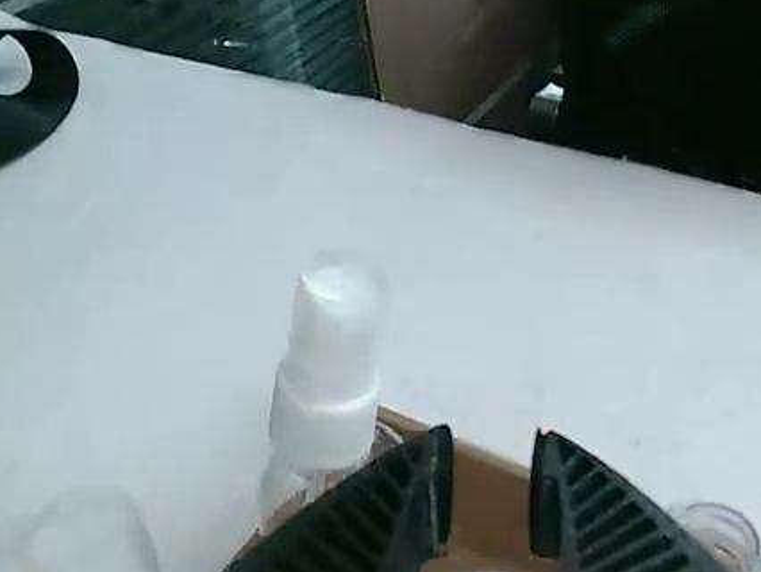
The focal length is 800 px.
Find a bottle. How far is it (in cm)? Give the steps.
Location: (326, 429)
Opposite edges: (273, 390), (377, 405)
Size in the image = √((377 − 273)² + (405 − 390)²) = 105 px
Real size ≈ 2.4 cm
Depth = focal length × real size / size in the image = 800 × 2.4 / 105 = 18.3 cm
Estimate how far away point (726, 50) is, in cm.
63.3
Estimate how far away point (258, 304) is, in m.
0.471
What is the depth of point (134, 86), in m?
0.659
